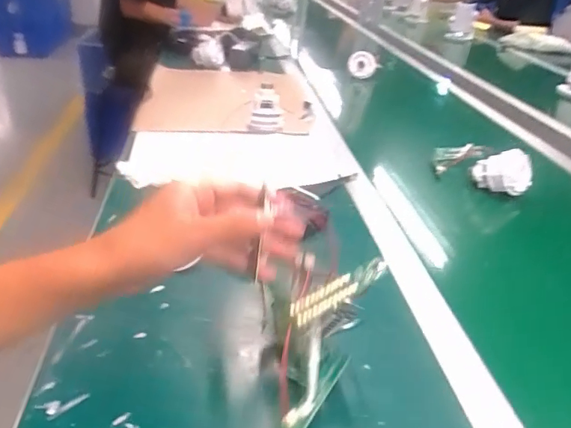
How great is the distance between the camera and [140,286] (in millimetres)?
359

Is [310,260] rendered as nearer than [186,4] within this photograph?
Yes

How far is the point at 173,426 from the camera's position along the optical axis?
37.3cm

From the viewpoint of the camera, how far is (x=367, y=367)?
0.43 meters

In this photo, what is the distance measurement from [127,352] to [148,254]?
0.13m

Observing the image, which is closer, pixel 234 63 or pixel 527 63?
pixel 234 63

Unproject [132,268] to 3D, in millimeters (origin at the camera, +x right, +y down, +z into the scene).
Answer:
(-108, 39, 350)

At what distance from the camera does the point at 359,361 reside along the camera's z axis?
0.44 meters

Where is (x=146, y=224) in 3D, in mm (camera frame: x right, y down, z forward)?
(-94, 7, 336)

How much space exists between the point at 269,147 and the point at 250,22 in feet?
3.03

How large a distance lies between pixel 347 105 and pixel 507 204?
652mm

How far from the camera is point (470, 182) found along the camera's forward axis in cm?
76.5

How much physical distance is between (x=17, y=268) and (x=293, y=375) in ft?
0.74

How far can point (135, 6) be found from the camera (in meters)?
1.66

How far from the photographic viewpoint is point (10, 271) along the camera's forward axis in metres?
0.34

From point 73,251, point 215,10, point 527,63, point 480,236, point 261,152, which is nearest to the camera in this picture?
point 73,251

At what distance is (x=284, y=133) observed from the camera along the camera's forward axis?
88.7 centimetres

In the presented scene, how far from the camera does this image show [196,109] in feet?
3.99

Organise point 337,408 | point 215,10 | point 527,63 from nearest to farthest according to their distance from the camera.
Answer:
point 337,408, point 527,63, point 215,10

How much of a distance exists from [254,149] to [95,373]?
1.913 ft

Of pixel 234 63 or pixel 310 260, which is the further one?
pixel 234 63

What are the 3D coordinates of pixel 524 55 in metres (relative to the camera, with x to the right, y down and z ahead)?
(0.764, -0.505, 1.581)

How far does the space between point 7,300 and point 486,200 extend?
66.6 cm
